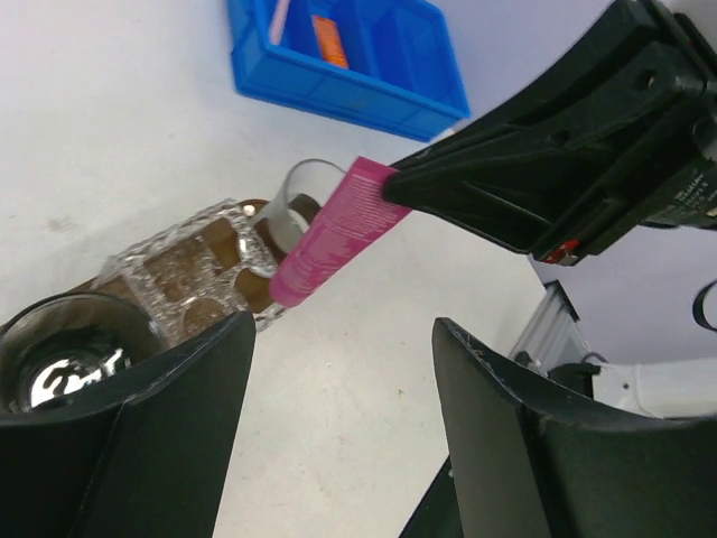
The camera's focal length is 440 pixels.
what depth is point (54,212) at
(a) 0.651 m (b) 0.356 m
b
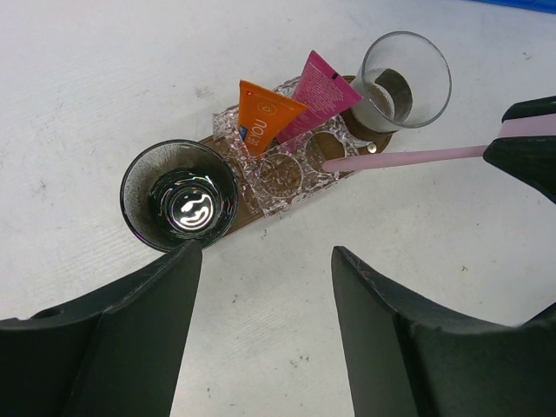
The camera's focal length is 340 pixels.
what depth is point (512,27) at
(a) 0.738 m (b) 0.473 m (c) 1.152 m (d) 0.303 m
b
